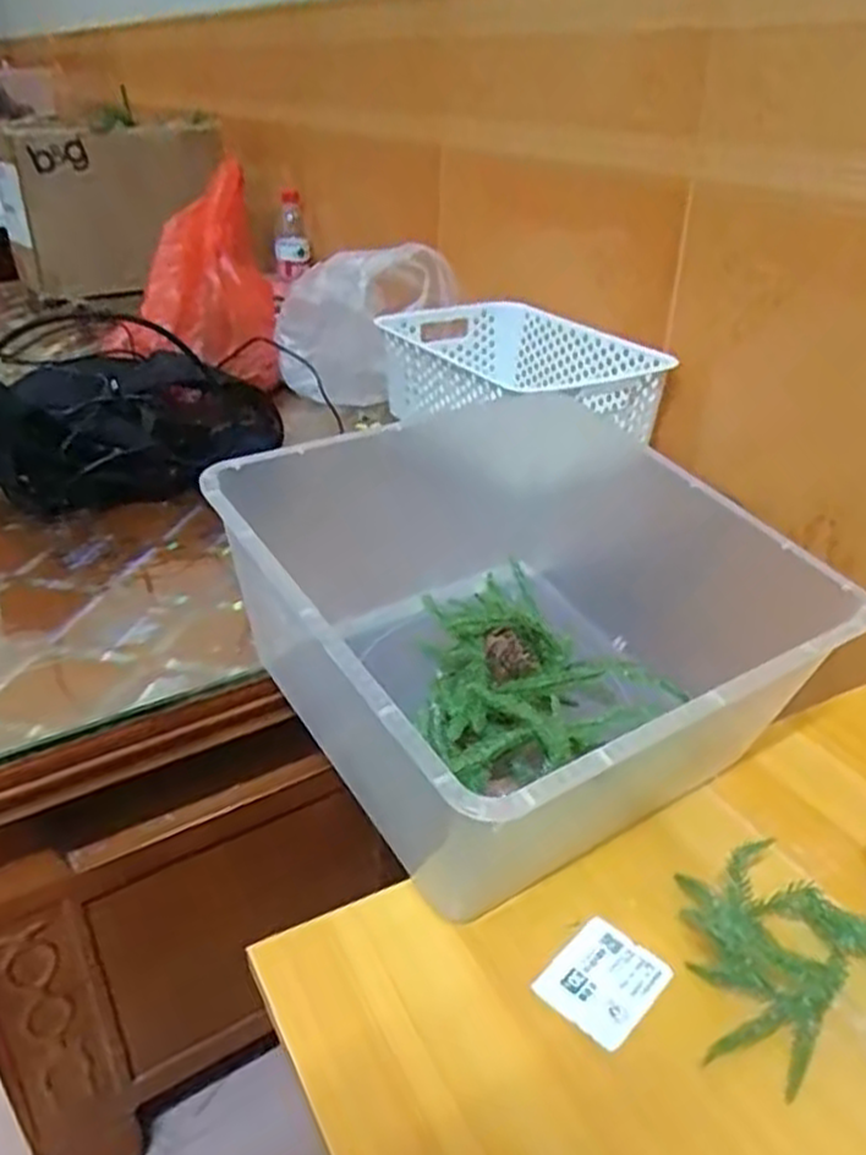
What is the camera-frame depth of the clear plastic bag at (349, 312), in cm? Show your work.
Edges: (282, 301), (459, 300)
Real size parallel to the image plane: about 21.7 cm
Size in the image = sqrt((459 - 282)^2 + (301 - 300)^2) = 177 px
Focal length: about 850 px
Depth = focal length * real size / size in the image = 850 * 21.7 / 177 = 104.2 cm
